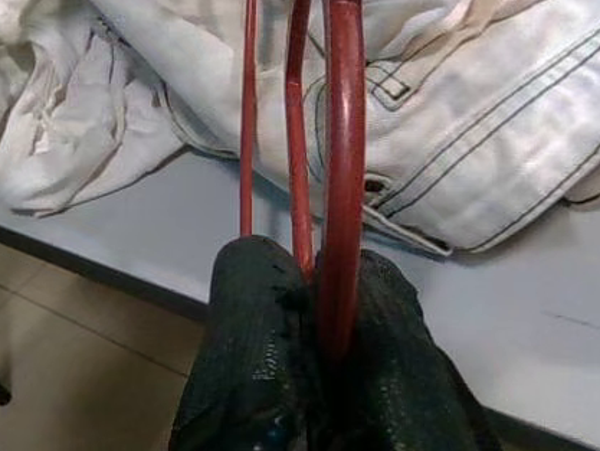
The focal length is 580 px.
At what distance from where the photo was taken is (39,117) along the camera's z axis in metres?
0.296

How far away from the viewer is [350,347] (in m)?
0.069

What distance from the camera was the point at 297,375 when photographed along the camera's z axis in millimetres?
62

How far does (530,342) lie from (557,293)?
0.072 feet

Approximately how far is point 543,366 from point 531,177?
0.056 meters

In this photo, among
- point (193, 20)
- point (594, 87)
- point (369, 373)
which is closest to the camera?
point (369, 373)

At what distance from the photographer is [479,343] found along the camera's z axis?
18.4cm

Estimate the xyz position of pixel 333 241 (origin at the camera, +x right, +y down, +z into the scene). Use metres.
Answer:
(0.003, 0.002, 0.064)

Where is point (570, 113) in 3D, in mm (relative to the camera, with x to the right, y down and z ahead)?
(76, -32, 168)

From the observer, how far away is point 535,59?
0.581ft

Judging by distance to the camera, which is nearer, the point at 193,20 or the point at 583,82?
the point at 583,82

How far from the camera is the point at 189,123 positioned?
0.871ft

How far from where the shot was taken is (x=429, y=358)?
67 mm

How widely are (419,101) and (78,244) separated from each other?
153 mm

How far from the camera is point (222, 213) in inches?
9.58

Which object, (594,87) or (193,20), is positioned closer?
(594,87)

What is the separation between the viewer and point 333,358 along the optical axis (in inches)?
2.69

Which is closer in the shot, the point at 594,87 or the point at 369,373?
the point at 369,373

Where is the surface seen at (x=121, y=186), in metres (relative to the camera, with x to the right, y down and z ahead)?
(-0.083, -0.018, 0.264)

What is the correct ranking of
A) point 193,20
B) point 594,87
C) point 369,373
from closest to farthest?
point 369,373, point 594,87, point 193,20

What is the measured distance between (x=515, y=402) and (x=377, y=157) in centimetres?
8.1
